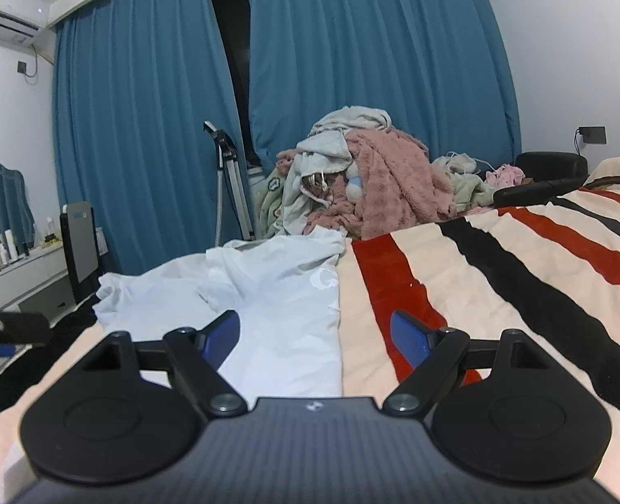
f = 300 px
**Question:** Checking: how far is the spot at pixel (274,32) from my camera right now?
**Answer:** 1.39m.

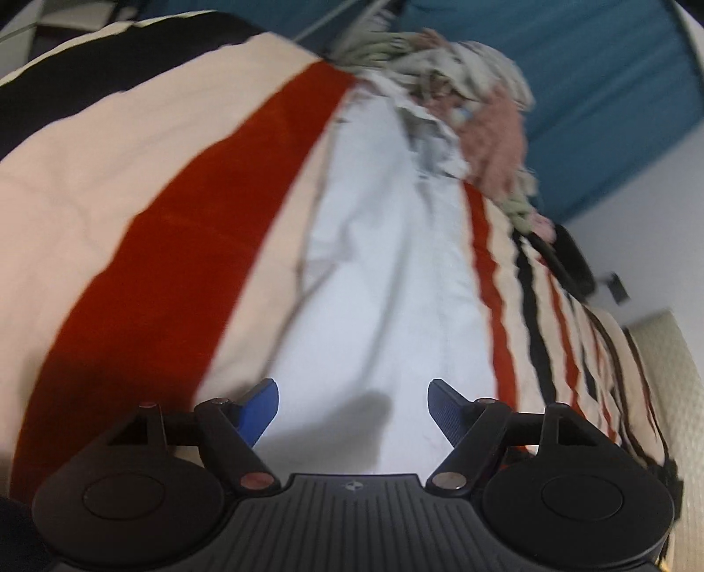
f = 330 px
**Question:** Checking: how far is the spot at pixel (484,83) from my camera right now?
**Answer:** 0.94m.

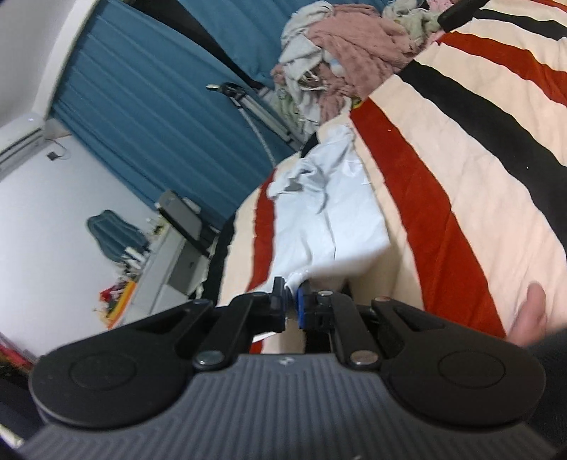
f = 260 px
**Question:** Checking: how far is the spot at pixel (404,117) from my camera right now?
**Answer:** 0.56m.

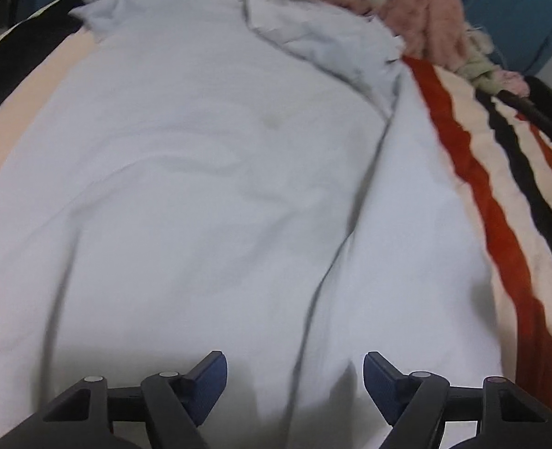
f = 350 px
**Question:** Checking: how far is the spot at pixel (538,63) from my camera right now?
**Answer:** 1.54m.

